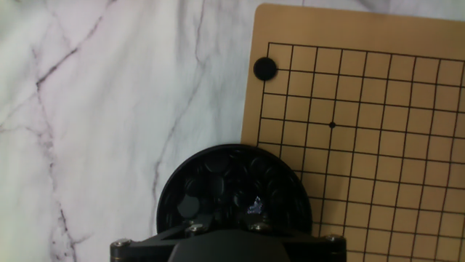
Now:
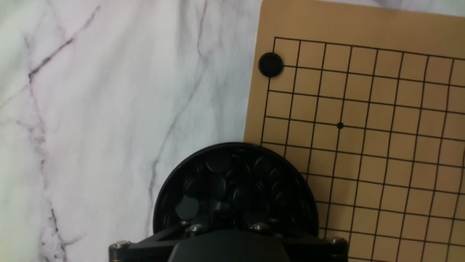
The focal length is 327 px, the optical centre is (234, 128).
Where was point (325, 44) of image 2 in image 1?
[317, 47]
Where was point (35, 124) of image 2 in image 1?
[43, 130]
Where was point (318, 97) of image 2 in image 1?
[311, 98]
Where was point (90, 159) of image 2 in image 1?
[96, 161]
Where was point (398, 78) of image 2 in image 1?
[387, 78]
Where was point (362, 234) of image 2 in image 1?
[355, 228]
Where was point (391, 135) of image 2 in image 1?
[381, 132]
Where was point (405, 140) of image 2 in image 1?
[394, 138]
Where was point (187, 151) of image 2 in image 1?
[188, 152]
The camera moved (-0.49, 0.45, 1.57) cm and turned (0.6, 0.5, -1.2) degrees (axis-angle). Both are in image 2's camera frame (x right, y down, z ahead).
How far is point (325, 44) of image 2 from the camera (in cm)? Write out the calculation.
Match in image 1: (317, 47)
Lens distortion: small
With the camera's turn undone = (317, 47) rotated by (-0.6, -0.5, 1.2) degrees = (315, 53)
Parallax in x = 315 − 325 = -10 px
Pixels from centre = 315 − 234 = 81 px
Depth = (focal length × move right − pixels from centre × move ahead) ÷ parallax = (327 × (-0.49) − 81 × 1.57) ÷ (-10) = (-160.23 − 127.17) ÷ (-10) = -287.4 ÷ (-10) = 28.7 cm
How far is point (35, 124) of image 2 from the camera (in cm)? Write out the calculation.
Match in image 1: (43, 130)
Lens distortion: small
With the camera's turn undone = (43, 130) rotated by (-0.6, -0.5, 1.2) degrees = (39, 129)
Parallax in y = 129 − 124 = 5 px, too small to triangulate
Depth by eye ≈ 29.9 cm
